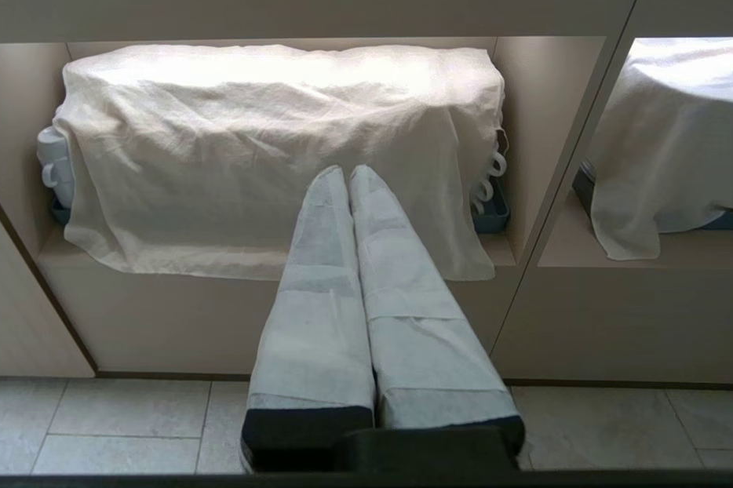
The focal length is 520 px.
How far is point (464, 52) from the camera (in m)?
0.893
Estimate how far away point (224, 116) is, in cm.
83.8
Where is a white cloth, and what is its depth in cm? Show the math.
Position in the image: (203, 128)
Edge pixels: (72, 162), (490, 162)
Size in the image = 490 - 72 = 418 px
Actual size ~ 67.4 cm
Distance from the camera = focal length * actual size / size in the image = 520 * 67.4 / 418 = 83.8 cm
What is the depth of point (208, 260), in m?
0.856
